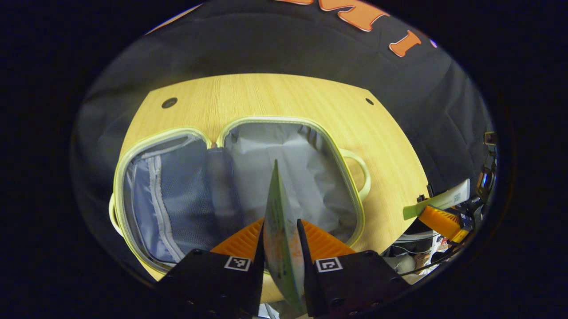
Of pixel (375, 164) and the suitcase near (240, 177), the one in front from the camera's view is the suitcase near (240, 177).
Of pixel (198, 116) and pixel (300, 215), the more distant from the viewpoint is pixel (198, 116).
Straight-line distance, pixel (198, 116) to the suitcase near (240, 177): 237 millimeters.
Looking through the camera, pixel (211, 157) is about 206 millimeters away.
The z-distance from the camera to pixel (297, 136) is 325 millimeters.
